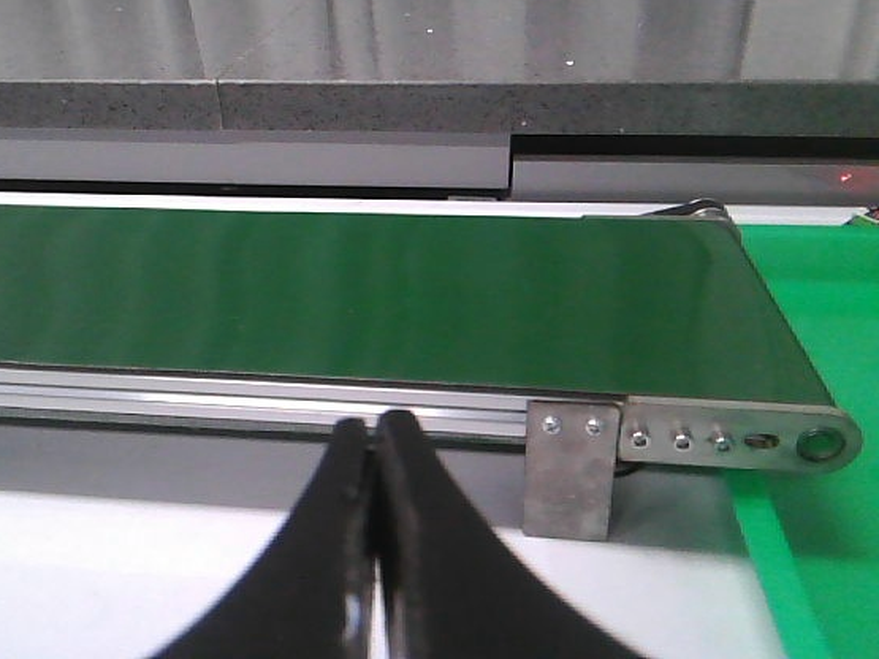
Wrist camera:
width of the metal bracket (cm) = 3.2
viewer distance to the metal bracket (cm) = 29.1
